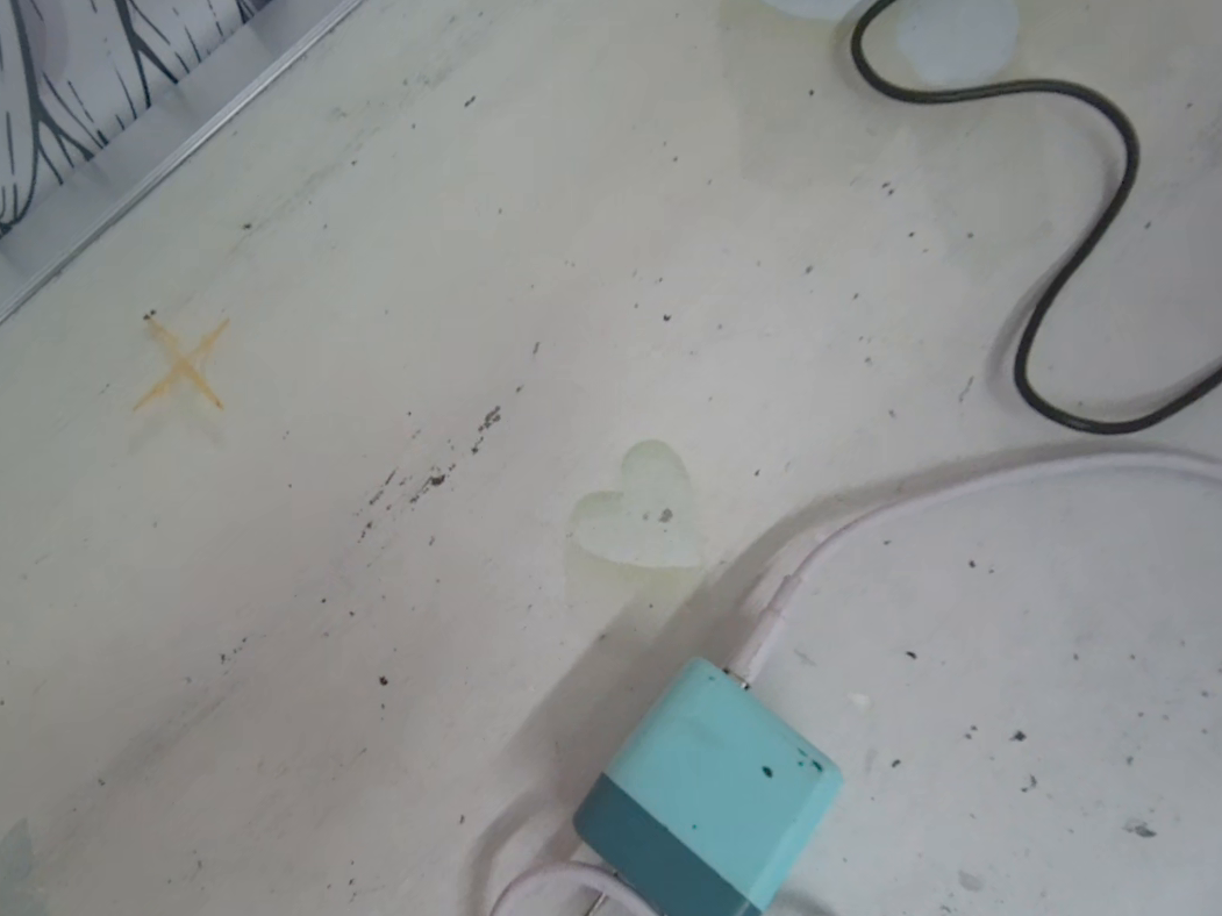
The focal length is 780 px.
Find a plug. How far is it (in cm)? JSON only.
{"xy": [707, 800], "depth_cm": 16.2}
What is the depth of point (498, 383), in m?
0.21
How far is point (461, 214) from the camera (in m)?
0.23
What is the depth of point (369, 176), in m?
0.23
